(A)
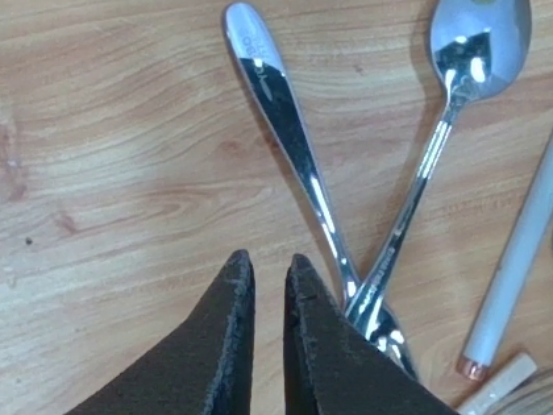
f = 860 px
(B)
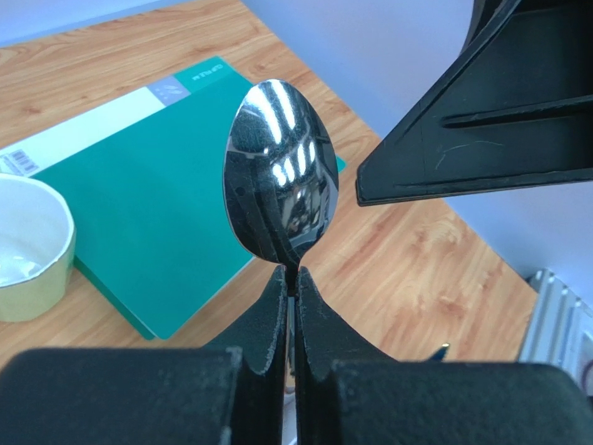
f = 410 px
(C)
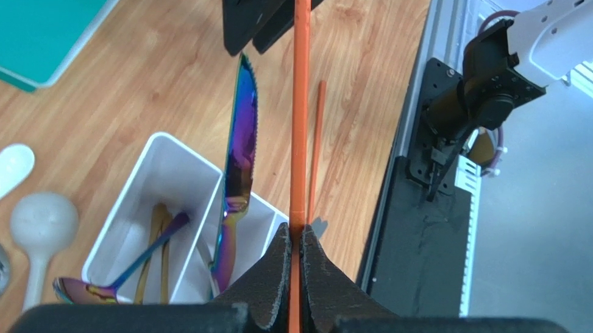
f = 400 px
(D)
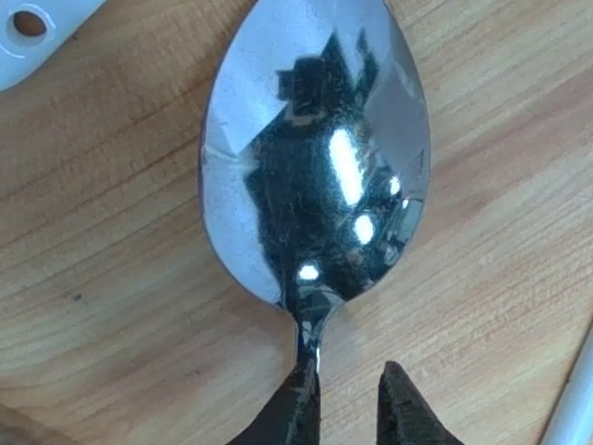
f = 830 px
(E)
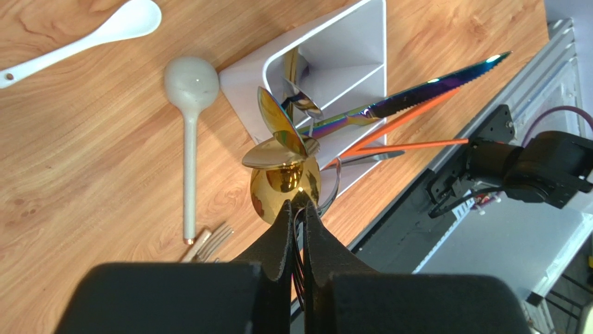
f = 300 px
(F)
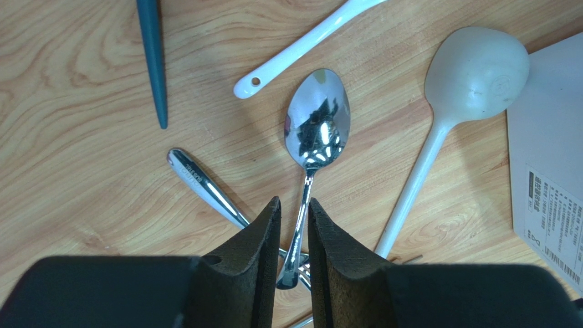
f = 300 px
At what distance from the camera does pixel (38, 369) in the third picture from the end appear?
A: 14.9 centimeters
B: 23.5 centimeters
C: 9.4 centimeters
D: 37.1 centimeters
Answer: A
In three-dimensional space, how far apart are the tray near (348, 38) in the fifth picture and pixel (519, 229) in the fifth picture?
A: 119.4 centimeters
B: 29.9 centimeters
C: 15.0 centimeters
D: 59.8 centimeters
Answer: D
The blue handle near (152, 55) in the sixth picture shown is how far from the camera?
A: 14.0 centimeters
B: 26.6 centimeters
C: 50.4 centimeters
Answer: A
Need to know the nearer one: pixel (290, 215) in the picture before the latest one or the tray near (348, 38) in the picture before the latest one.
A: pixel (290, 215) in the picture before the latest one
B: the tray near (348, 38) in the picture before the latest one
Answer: A
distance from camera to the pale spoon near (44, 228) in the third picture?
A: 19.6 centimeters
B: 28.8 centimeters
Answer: B
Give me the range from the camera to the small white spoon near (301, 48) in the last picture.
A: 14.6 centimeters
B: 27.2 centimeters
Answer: A
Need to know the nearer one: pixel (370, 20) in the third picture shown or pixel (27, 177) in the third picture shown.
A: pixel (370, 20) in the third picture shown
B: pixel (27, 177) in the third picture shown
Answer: B
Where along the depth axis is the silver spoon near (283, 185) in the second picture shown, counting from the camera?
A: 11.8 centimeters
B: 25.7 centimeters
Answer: A
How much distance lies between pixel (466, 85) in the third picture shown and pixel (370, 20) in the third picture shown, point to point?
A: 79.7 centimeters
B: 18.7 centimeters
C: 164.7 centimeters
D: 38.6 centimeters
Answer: B
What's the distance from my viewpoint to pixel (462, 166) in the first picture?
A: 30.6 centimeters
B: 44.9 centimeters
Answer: A
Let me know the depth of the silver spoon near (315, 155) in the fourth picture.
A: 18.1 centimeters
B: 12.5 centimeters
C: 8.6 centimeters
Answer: B
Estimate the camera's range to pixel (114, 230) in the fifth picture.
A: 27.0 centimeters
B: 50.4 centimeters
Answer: A
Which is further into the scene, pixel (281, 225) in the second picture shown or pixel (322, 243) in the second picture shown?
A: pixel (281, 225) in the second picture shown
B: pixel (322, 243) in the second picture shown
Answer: B
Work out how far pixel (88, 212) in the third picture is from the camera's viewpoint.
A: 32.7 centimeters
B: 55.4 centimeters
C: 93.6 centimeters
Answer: A
